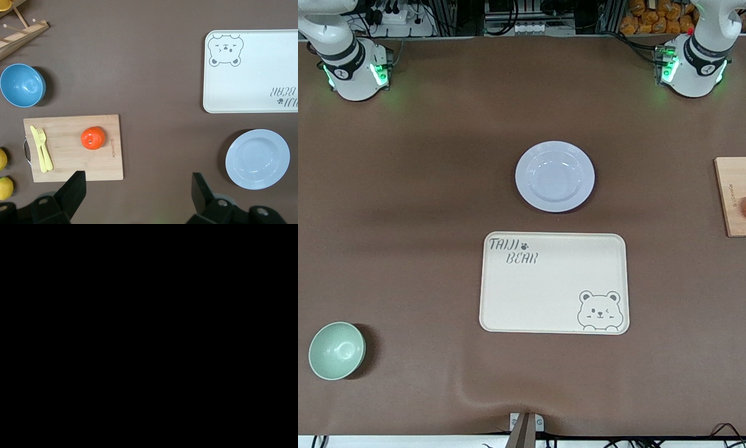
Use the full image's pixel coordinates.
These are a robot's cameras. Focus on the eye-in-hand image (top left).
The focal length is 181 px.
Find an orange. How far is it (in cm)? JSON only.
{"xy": [93, 138], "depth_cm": 56.7}
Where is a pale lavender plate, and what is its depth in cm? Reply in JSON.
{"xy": [257, 159], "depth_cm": 64.2}
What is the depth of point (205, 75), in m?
0.598
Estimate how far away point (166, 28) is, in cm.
57.7
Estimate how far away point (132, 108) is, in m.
0.620
